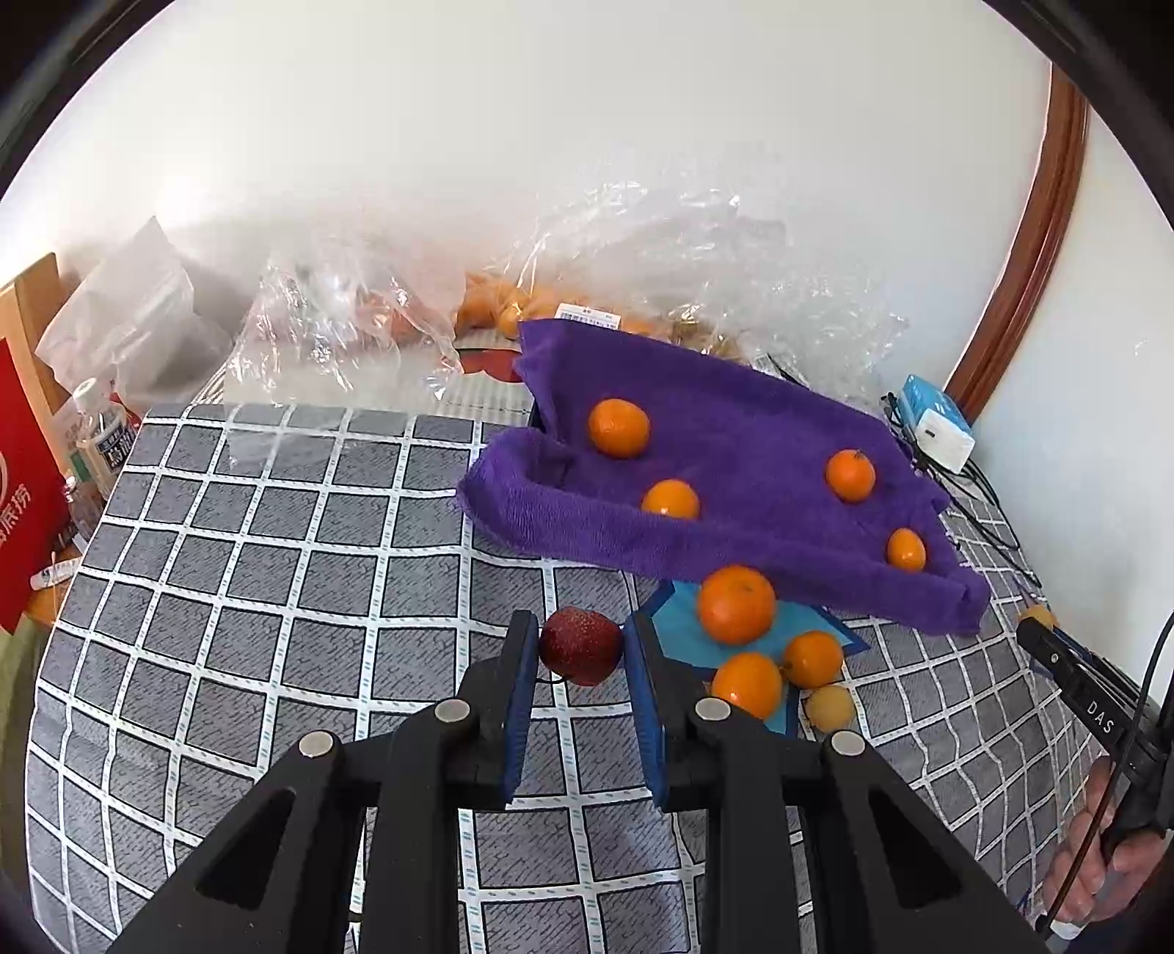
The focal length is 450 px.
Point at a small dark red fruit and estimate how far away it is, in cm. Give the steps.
Position in the image: (582, 643)
Endpoints: (564, 678), (597, 612)
Apparent size = √((597 − 564)² + (678 − 612)²) = 74 px
Physical size ≈ 2.0 cm
Distance = focal length × physical size ÷ apparent size = 450 × 2.0 ÷ 74 = 12.2 cm
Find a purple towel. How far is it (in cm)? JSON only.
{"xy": [734, 470], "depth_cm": 30.5}
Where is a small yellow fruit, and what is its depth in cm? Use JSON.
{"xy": [830, 707], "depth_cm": 18.0}
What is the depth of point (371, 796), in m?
0.062
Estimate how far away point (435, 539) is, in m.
0.216
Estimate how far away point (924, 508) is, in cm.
29.3
